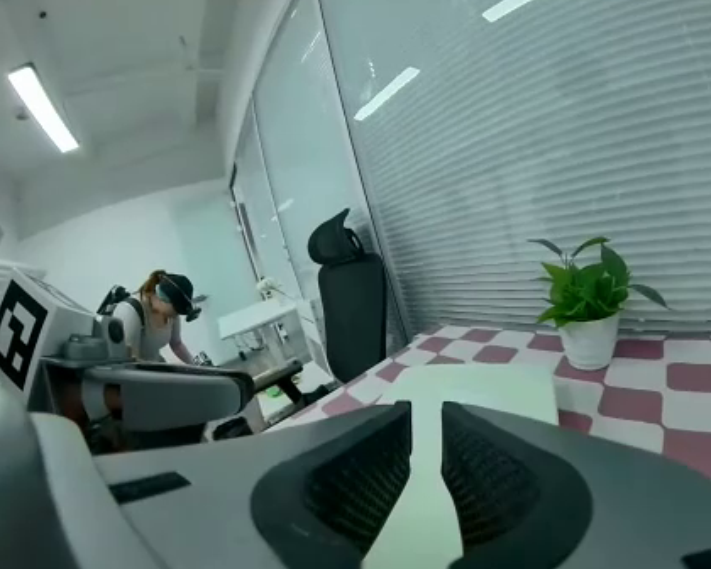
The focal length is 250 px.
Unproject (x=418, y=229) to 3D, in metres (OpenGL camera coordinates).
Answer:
(0.187, 0.167, -0.742)

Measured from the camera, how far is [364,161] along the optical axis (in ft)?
2.774

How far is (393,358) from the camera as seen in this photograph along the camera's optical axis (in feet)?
2.061

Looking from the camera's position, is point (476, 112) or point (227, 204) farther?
point (227, 204)

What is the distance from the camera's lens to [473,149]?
1.652 feet

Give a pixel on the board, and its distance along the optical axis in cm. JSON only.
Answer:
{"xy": [495, 388], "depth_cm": 28.5}

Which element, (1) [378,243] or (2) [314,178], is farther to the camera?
(2) [314,178]

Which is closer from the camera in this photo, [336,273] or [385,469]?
[385,469]

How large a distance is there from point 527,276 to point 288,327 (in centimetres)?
239.4

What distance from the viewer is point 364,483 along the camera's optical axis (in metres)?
0.075

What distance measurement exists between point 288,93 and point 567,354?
1593 mm

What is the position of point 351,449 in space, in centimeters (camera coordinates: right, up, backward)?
(-0.3, -5.0, -7.2)

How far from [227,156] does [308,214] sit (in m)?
2.355

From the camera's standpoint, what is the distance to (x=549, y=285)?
445mm

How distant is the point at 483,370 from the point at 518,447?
311 millimetres

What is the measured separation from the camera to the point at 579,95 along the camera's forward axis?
275 mm

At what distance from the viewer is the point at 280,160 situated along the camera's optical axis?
149.9cm

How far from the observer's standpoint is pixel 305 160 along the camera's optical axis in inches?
47.48
